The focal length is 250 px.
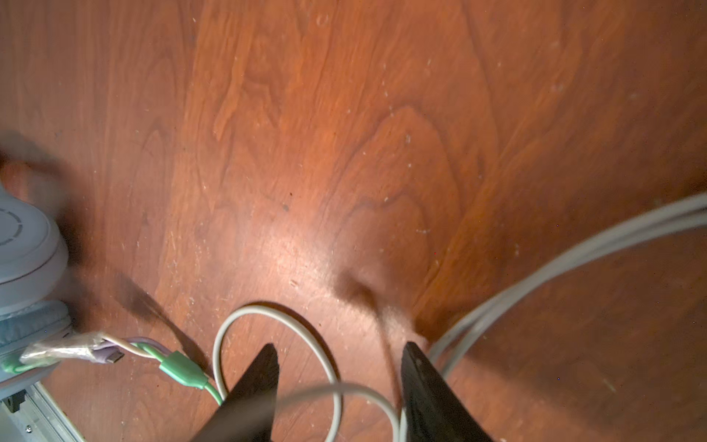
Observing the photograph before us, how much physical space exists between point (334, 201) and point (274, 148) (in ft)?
0.123

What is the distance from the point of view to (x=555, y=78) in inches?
2.94

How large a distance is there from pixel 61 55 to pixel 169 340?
19.8cm

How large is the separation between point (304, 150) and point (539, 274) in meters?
0.100

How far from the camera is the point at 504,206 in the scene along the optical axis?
0.085m

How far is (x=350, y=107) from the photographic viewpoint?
0.327 ft

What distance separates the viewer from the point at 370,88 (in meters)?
0.096

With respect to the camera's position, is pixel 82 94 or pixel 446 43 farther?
pixel 82 94

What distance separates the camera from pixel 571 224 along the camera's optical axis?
0.079 metres

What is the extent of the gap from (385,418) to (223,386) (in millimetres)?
107

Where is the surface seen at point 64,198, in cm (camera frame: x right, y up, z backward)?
(-22.0, 1.3, -19.8)

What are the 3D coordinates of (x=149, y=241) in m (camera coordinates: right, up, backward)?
(-0.126, -0.017, -0.165)

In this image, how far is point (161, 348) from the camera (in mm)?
164

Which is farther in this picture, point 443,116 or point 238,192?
point 238,192

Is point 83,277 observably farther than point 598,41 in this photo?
Yes

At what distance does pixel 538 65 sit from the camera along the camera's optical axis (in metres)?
0.076

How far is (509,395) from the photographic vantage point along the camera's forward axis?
0.095 m

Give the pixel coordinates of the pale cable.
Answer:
(262, 310)
